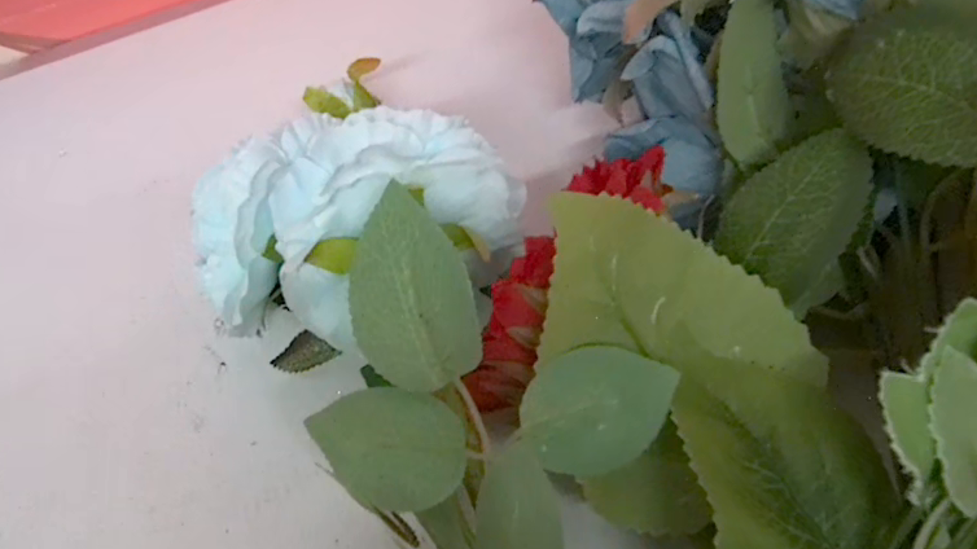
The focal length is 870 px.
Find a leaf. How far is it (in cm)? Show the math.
Position in the image: (412, 301)
Opposite edges: (389, 190), (430, 392)
Size in the image = sqrt((430 - 389)^2 + (392 - 190)^2) = 206 px
Actual size: about 5.1 cm
Distance from the camera = focal length * actual size / size in the image = 870 * 5.1 / 206 = 21.5 cm
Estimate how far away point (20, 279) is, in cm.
34.2
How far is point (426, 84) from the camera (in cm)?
37.3
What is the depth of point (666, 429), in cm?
22.1
